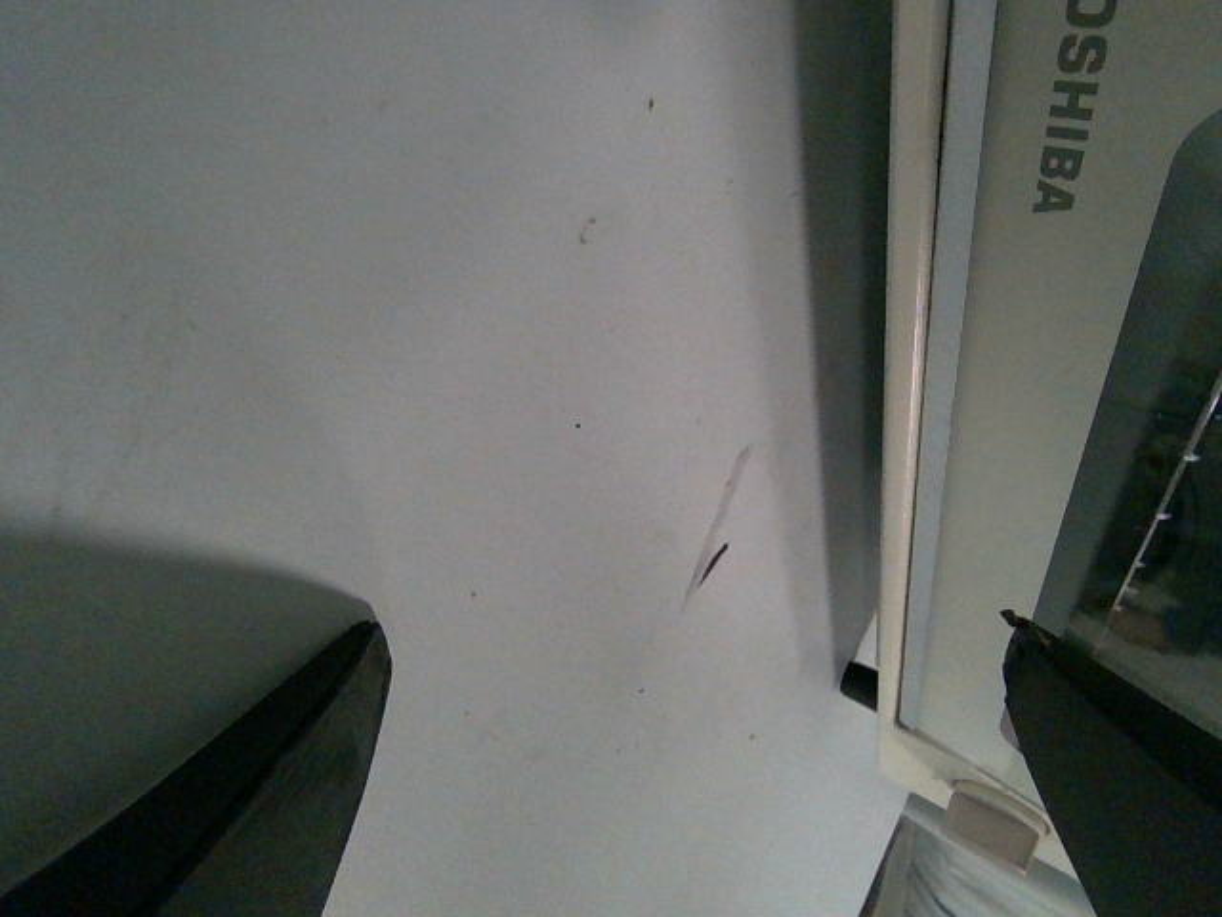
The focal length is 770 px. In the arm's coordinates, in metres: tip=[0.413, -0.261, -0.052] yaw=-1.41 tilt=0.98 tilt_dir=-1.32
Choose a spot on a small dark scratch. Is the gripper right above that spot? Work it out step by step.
Small dark scratch: pixel (715, 562)
Where the gripper would land: (504, 558)
Gap right in the picture ~ 0.073 m
Gap up in the picture ~ -0.036 m
Picture right, in the arm's axes = (cos(yaw), sin(yaw)) = (cos(-1.41), sin(-1.41)) = (0.160, -0.987)
Picture up, in the arm's axes = (-sin(yaw), cos(yaw)) = (0.987, 0.160)
Move = gap right * picture right + gap up * picture up = 0.073 * (0.160, -0.987) + (-0.036) * (0.987, 0.160) = (-0.024, -0.078) m
Goal = tip + move = (0.413, -0.261) + (-0.024, -0.078) = (0.389, -0.339) m
Distance to move = sqrt((-0.024)**2 + (-0.078)**2) = 0.082 m
Lined up (within 0.02 m)? 0.082 >= 0.02, so no
